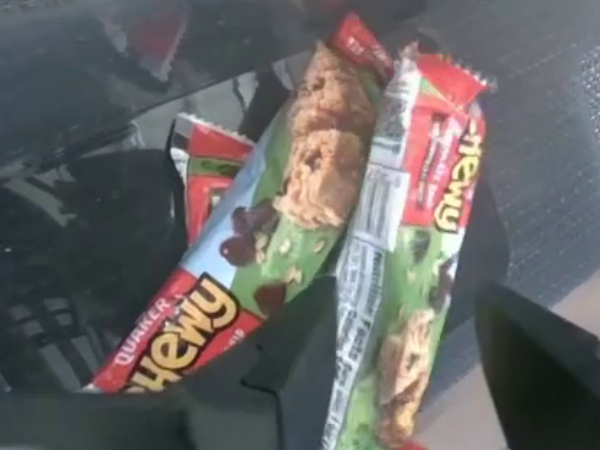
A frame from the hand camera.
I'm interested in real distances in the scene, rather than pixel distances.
**Question:** Could you work out the distance between pixel (81, 168) and pixel (369, 169)?
**Answer:** ~79 mm

**Question:** how far apart pixel (319, 243) and pixel (519, 82)
**Answer:** About 133 mm, straight-line.

**Question:** Which of pixel (388, 225) and pixel (81, 168) is the camera farther from?
**Answer:** Pixel (81, 168) is more distant.

**Question:** Does pixel (414, 19) appear closer to the camera than pixel (310, 160) in this picture? Return a boolean.
**Answer:** false

